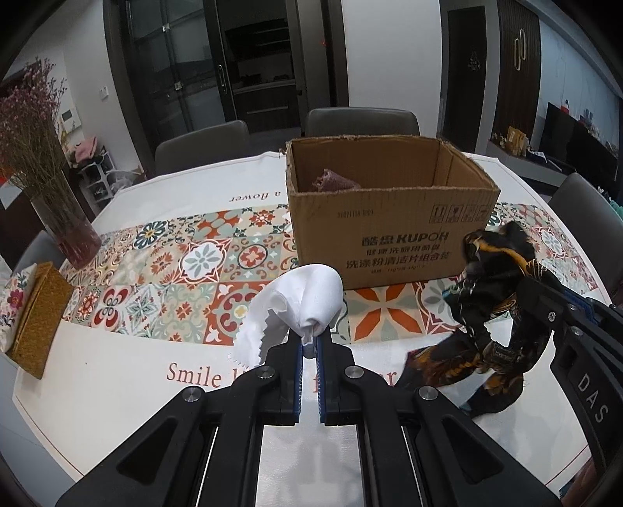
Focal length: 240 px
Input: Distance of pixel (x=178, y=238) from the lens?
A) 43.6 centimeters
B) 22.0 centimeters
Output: A
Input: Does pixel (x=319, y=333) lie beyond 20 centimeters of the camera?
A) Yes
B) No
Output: B
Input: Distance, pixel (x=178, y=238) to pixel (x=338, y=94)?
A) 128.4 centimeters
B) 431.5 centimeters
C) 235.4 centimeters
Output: A
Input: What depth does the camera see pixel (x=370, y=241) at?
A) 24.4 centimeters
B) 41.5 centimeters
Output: A
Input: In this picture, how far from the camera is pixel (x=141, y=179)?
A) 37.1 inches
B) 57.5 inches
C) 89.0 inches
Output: B
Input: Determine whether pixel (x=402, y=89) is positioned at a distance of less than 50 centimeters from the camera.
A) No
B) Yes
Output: A
